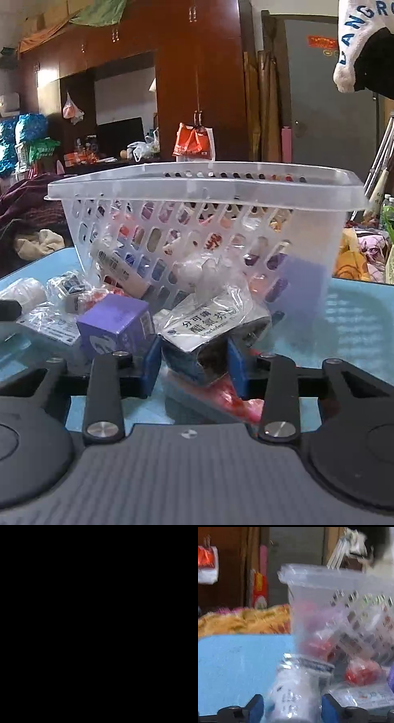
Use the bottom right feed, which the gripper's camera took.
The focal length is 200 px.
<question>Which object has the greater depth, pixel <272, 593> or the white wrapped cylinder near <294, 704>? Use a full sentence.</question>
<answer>Between pixel <272, 593> and the white wrapped cylinder near <294, 704>, the greater distance from the camera belongs to pixel <272, 593>.</answer>
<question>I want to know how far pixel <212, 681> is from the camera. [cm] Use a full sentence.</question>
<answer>Looking through the camera, pixel <212, 681> is about 21.9cm away.</answer>
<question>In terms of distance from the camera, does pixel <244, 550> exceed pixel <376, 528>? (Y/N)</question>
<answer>Y</answer>
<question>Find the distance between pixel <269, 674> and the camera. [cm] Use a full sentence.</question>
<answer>The distance from the camera to pixel <269, 674> is 24.4cm.</answer>
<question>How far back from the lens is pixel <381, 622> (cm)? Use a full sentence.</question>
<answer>Along the camera's viewing axis, pixel <381, 622> is 22.3cm out.</answer>
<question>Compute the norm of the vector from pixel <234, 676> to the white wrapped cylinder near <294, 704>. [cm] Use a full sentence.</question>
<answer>A string stretched from pixel <234, 676> to the white wrapped cylinder near <294, 704> would measure 13.4cm.</answer>
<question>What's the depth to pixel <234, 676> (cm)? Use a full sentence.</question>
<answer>The distance between the lens and pixel <234, 676> is 23.3cm.</answer>
